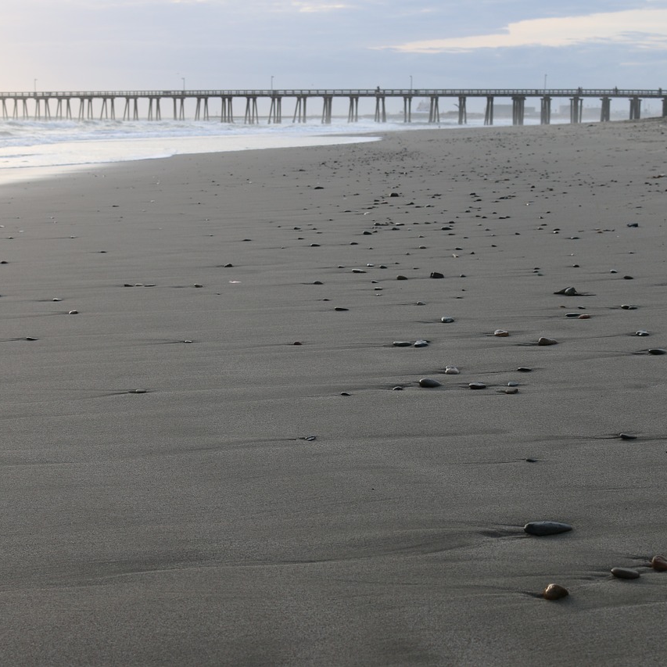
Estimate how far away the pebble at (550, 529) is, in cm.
203.7
